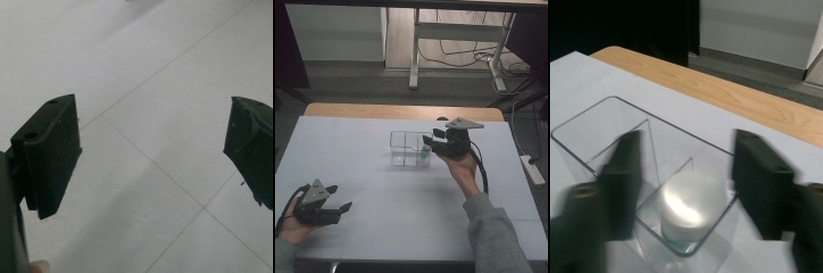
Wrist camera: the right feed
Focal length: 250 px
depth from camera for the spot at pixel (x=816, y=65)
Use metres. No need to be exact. The camera is 1.72 metres from the spot at pixel (x=816, y=65).
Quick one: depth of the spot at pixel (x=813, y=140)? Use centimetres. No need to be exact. Close to 33 centimetres.
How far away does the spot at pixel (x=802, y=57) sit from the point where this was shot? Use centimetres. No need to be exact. 160 centimetres or so.
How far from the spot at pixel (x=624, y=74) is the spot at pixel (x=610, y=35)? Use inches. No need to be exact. My estimate is 30 inches.
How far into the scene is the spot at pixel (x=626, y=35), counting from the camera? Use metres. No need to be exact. Depth: 1.16 metres.
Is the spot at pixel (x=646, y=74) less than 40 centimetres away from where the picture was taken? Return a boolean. false
